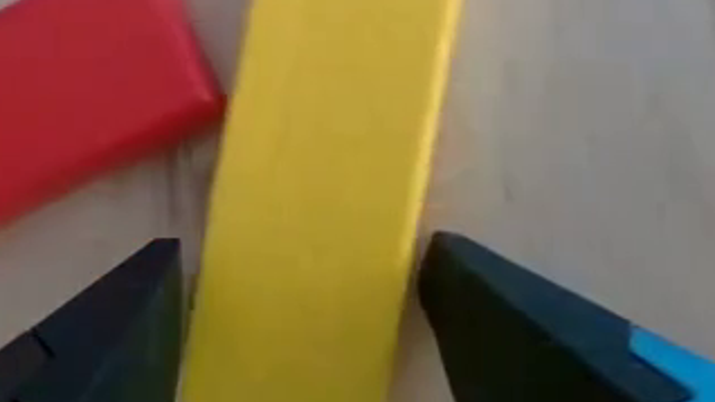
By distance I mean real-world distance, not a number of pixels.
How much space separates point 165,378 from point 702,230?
0.257 ft

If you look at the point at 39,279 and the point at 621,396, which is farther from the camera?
the point at 39,279

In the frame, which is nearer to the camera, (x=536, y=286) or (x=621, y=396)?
(x=621, y=396)

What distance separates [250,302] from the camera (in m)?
0.102

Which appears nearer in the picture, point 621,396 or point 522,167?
point 621,396

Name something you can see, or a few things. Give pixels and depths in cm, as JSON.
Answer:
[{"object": "yellow block", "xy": [331, 117], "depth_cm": 10.1}]

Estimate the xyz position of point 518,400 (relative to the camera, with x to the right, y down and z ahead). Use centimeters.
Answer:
(1.7, 2.2, 8.6)

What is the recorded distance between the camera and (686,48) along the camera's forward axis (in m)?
0.112

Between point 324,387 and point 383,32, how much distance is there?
0.049 metres

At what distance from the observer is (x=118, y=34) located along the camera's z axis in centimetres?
10.4

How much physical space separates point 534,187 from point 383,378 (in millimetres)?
37

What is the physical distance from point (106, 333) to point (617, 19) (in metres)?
0.085

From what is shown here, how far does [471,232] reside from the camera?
115 millimetres

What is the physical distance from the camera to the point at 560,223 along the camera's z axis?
11.4 centimetres

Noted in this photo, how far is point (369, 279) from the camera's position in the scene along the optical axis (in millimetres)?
101

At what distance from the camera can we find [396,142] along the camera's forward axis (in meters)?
0.100

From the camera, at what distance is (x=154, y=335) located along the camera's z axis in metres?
0.083

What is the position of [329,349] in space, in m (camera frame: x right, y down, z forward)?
(-0.004, 0.020, 0.102)
